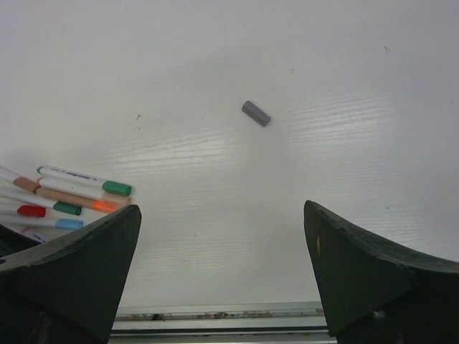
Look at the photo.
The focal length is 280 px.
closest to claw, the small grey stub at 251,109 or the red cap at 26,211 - the small grey stub
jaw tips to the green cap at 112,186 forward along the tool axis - 11.4 centimeters
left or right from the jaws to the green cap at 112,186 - left
